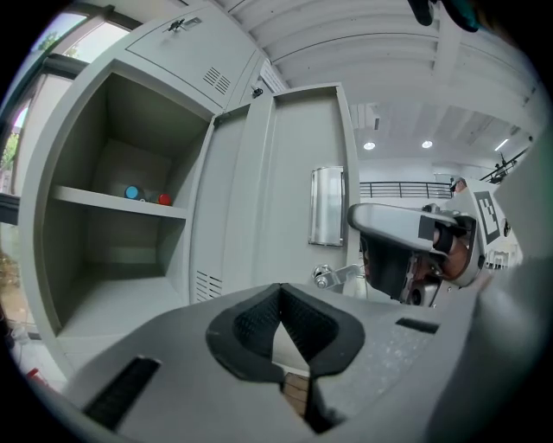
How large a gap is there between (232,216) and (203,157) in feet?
0.514

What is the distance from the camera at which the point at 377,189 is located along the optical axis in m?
5.211

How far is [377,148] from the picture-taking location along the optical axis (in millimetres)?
4339

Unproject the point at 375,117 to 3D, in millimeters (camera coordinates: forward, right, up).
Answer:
(3125, 3338, 3534)

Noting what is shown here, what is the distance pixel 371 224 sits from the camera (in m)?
0.093

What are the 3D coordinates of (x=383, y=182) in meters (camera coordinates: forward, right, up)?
(4.722, 4.654, 1.702)

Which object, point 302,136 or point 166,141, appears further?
point 166,141

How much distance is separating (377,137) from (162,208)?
21.141 ft

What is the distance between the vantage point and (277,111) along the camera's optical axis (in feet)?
0.610

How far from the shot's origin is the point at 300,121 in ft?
0.554

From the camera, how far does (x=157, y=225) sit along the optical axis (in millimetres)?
416

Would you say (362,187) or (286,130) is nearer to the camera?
(286,130)

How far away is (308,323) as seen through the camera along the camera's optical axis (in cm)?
7.3

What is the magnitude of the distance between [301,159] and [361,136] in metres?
6.315

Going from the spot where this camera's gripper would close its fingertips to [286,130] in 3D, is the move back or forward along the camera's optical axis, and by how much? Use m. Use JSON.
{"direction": "forward", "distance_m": 0.064}

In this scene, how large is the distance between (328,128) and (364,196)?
22.977 ft

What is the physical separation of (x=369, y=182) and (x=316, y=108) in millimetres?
7070

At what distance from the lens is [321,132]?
0.517 ft

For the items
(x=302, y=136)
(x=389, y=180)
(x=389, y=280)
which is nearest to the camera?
(x=389, y=280)

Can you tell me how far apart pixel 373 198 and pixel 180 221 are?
706.9 cm

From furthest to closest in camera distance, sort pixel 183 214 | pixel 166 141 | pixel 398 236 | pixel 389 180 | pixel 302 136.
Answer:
pixel 389 180, pixel 166 141, pixel 183 214, pixel 302 136, pixel 398 236

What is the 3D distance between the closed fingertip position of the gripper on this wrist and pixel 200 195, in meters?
0.206

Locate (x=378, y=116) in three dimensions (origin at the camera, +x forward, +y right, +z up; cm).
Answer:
(300.0, 338.5, 349.1)

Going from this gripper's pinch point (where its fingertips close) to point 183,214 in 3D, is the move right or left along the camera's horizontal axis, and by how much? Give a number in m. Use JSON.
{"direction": "left", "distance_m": 0.208}

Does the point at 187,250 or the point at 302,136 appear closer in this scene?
the point at 302,136

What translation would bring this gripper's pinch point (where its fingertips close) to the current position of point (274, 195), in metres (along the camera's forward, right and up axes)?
(0.056, -0.012, 0.085)

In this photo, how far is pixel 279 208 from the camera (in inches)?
6.29
